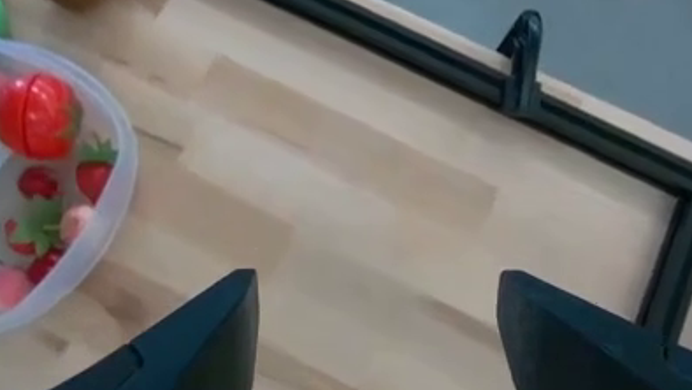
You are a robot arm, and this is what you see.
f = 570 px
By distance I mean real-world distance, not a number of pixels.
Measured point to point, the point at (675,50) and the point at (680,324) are 48 in apart.
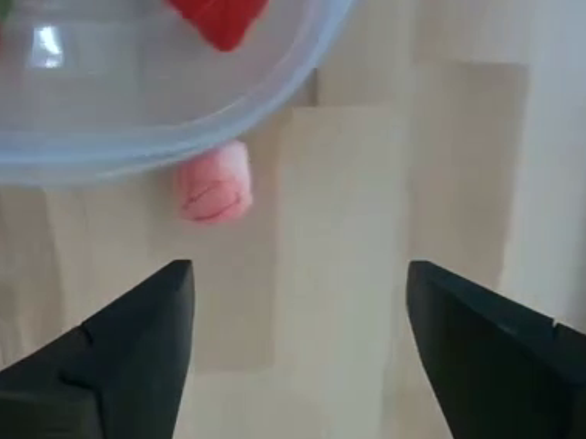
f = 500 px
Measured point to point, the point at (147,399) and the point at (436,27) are 6 in apart.
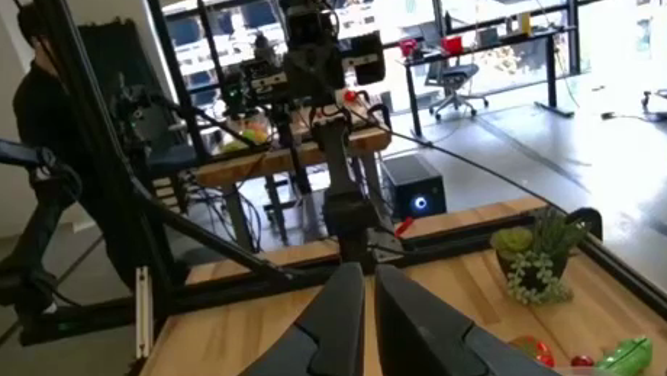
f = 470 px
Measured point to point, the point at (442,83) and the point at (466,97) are 12 in apart.
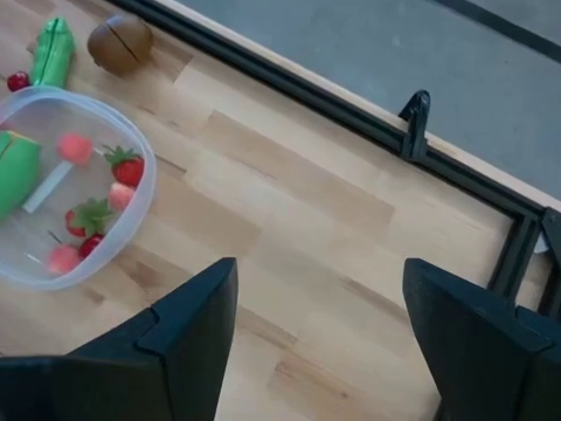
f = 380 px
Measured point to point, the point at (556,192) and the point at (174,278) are 54 in apart.
